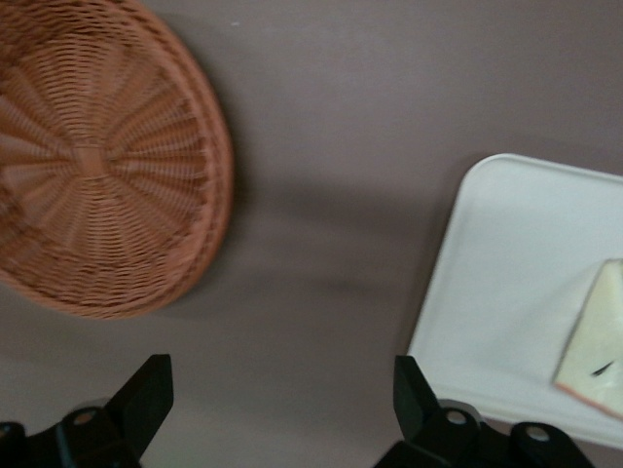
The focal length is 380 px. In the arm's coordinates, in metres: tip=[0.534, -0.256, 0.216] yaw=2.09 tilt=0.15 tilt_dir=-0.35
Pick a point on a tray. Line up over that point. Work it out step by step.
Tray: pixel (506, 264)
Where the gripper would land: (325, 235)
Error right in the picture ≈ 0.172 m
Error up in the picture ≈ -0.026 m
Picture right, in the arm's axes = (cos(yaw), sin(yaw)) = (cos(2.09), sin(2.09)) = (-0.496, 0.868)
Picture up, in the arm's axes = (-sin(yaw), cos(yaw)) = (-0.868, -0.496)
Move = error right × picture right + error up × picture up = 0.172 × (-0.496, 0.868) + (-0.026) × (-0.868, -0.496) = (-0.063, 0.162) m
New position = tip + move = (0.534, -0.256) + (-0.063, 0.162) = (0.471, -0.094) m
Length of the move = √((-0.063)² + 0.162²) = 0.174 m
Lined up already (within 0.02 m)? 0.174 ≥ 0.02, so no
